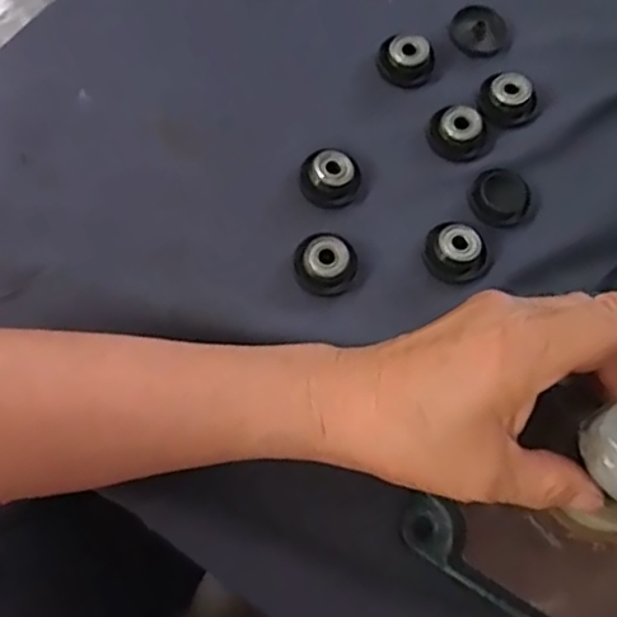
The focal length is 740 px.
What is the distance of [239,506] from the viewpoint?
0.33m

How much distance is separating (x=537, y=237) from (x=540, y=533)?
0.16m

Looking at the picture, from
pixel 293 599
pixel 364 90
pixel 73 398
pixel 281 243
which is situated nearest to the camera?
pixel 73 398

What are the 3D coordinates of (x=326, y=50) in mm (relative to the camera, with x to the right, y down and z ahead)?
(10, -149, 433)

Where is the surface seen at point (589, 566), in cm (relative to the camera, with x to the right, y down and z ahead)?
(11.5, 10.6, 30.7)

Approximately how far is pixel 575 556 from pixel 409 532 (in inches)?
2.74

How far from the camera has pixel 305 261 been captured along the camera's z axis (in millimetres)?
371

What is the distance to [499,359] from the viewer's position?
266mm

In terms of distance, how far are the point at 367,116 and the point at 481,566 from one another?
0.24 metres

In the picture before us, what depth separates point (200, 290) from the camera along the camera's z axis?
14.29 inches

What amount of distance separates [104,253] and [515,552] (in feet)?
0.76

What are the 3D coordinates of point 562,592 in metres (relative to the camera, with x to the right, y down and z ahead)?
(0.103, 0.115, 0.303)

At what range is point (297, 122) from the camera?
414 millimetres

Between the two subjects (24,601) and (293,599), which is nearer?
(293,599)

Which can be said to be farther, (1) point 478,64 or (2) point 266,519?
(1) point 478,64

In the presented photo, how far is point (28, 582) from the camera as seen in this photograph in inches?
15.98

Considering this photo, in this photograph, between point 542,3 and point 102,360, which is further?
point 542,3

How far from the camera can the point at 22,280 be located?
1.166 feet

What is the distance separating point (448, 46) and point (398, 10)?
3.8cm

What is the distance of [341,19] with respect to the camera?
1.451 feet

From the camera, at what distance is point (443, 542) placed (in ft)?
1.07

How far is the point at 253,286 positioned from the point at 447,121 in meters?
0.14

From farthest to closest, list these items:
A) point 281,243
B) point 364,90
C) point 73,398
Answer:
point 364,90
point 281,243
point 73,398
